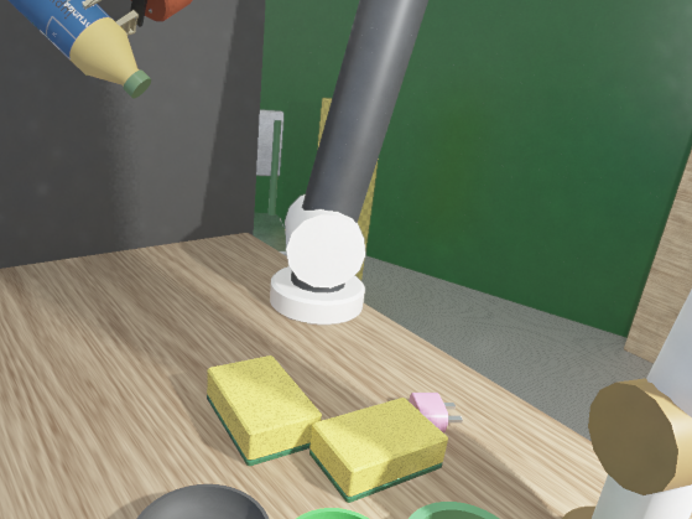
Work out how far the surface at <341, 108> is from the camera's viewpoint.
The camera is 0.690 m from the surface at <341, 108>.
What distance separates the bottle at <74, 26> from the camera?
It's 0.615 m away.
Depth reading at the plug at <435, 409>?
About 0.567 m from the camera.
